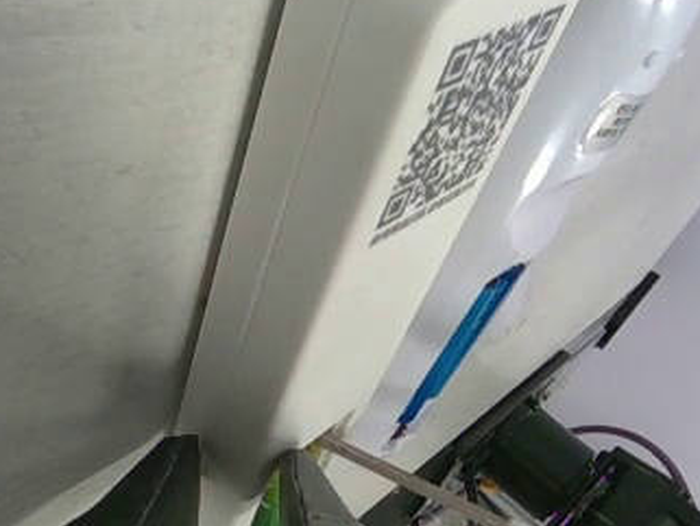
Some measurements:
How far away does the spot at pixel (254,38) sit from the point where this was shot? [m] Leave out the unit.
0.101
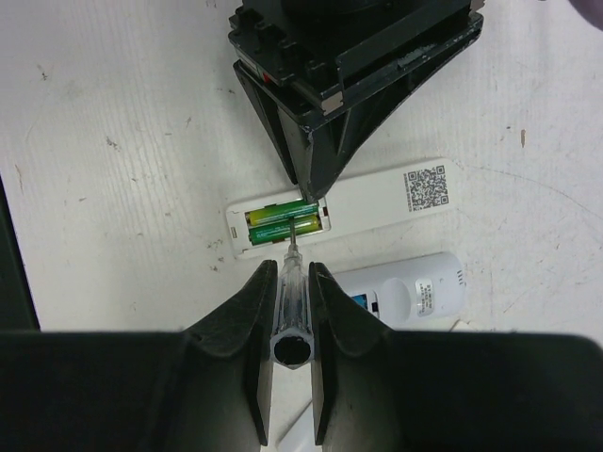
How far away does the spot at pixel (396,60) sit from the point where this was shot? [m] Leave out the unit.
0.154
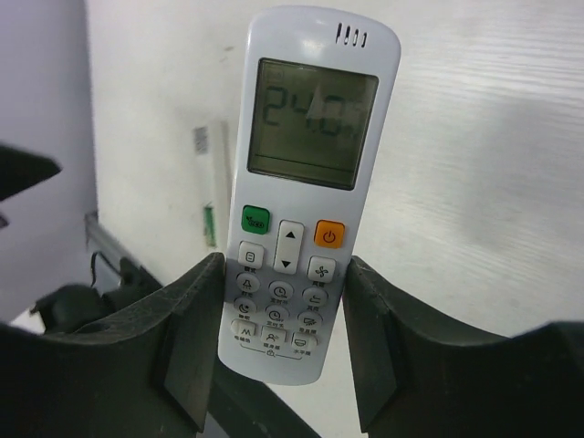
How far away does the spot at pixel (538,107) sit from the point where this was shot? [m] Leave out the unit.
0.189
